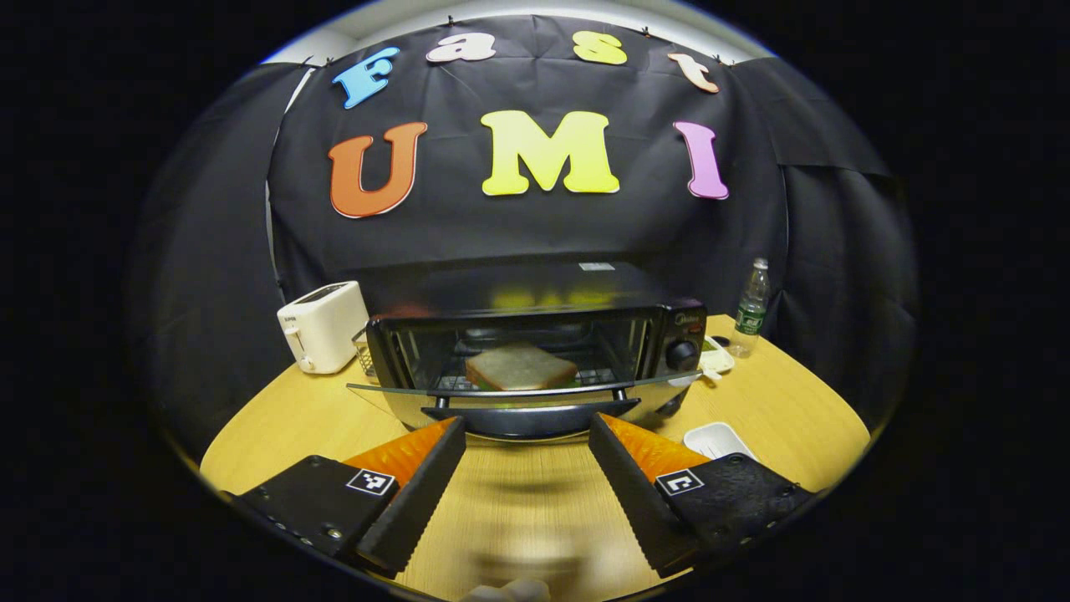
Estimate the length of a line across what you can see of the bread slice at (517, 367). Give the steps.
Real size ≈ 13.3 cm
Opposite edges: (466, 369), (575, 365)
Size in pixels = sqrt((575 - 466)^2 + (369 - 365)^2) = 109 px
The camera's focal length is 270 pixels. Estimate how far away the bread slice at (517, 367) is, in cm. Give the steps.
Depth = focal length * real size / size in pixels = 270 * 13.3 / 109 = 32.9 cm
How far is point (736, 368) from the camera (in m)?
0.37
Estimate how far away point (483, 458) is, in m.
0.26
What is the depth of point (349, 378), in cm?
39.3
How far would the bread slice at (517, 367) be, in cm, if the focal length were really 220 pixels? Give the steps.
Depth = focal length * real size / size in pixels = 220 * 13.3 / 109 = 26.8 cm
